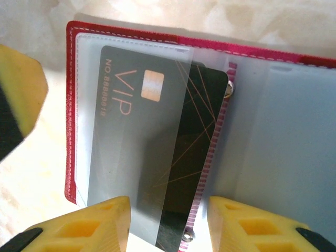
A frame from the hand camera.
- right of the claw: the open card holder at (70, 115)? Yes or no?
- No.
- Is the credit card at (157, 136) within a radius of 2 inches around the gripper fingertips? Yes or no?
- Yes.
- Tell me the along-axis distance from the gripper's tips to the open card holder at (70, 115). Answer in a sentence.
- The remaining forward travel before the fingers are even with the open card holder at (70, 115) is 4.1 centimeters.
